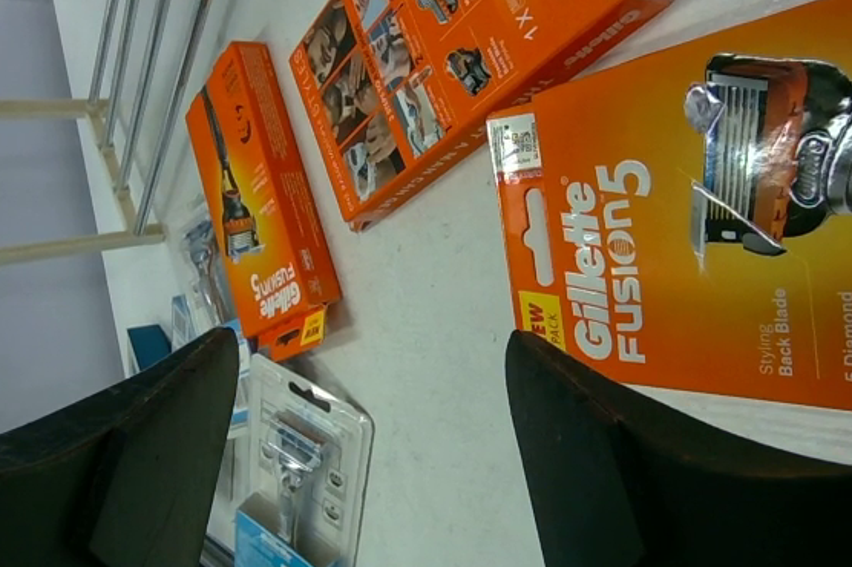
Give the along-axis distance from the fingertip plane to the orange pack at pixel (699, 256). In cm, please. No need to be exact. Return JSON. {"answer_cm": 3}
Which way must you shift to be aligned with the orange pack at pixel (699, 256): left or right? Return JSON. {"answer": "right"}
